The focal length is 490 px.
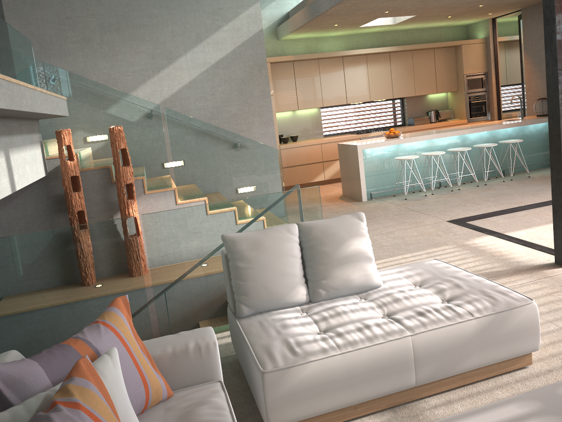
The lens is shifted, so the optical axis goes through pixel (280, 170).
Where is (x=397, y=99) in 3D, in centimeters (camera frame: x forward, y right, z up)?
(1072, 258, 157)

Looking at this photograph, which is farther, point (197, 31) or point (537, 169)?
point (537, 169)

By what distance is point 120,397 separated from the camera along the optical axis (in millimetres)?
1737

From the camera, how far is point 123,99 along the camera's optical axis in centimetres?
529

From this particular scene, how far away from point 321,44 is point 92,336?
349 inches

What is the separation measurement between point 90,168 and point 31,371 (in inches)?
149

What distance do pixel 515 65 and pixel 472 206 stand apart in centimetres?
586

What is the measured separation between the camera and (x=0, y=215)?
498cm

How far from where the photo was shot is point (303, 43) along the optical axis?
990 cm

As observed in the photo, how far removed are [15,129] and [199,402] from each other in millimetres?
3016

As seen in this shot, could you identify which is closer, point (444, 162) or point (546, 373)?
point (546, 373)

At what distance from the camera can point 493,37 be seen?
10.2m

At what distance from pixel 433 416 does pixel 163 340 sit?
4.53 feet

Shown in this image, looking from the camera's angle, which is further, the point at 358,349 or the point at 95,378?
the point at 358,349

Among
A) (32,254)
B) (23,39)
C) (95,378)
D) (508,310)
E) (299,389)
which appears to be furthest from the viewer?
(23,39)

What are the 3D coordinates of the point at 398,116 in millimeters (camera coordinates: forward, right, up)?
(10797, 2608, 1201)

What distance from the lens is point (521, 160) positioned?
811 cm

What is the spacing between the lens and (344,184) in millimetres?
8270

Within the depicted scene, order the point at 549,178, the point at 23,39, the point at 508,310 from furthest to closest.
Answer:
the point at 549,178 > the point at 23,39 > the point at 508,310

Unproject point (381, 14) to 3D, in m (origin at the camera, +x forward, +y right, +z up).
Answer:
(8.05, 1.66, 2.59)

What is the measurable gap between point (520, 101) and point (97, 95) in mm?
7085

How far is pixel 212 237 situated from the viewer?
354 centimetres

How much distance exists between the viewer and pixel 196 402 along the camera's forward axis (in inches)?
81.1
